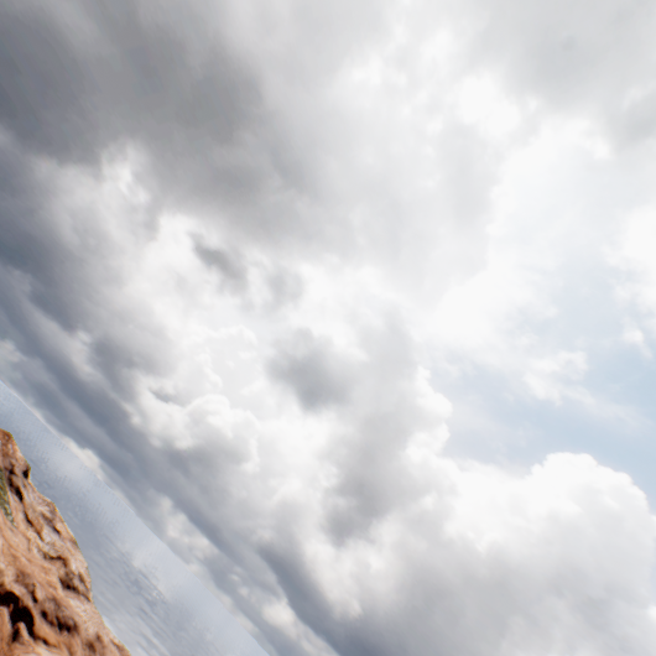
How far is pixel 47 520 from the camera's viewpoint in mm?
50209

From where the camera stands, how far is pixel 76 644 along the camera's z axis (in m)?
38.1

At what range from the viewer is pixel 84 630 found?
39.6m

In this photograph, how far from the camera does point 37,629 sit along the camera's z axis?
115 ft

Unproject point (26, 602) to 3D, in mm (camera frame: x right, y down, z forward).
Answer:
(-23892, 22025, 34887)

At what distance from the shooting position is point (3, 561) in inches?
1343

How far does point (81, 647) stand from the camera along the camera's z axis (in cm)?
3850

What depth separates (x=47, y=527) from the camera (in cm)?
4964

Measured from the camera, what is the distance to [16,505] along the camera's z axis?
46.3m

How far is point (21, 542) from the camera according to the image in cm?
4266

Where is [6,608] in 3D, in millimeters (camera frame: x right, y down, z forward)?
(-24148, 21338, 33187)

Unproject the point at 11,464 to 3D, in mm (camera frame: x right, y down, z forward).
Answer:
(-34724, 15089, 47797)
